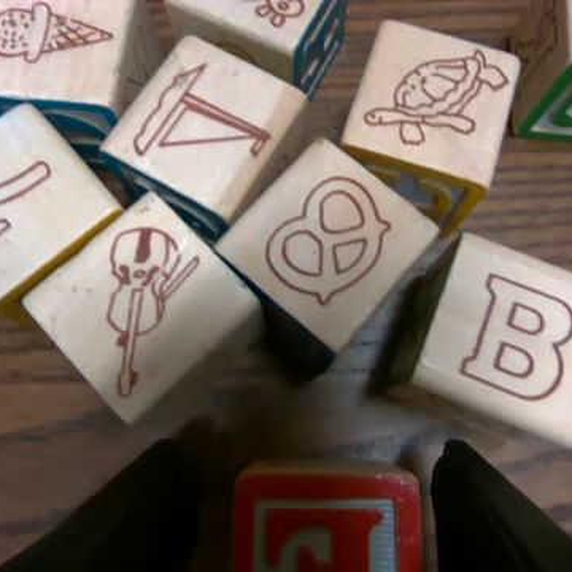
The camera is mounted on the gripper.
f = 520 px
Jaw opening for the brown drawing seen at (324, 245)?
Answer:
0.6 in
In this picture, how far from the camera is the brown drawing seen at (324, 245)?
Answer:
3.6 in
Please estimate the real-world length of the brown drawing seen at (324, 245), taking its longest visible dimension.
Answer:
0.9 in
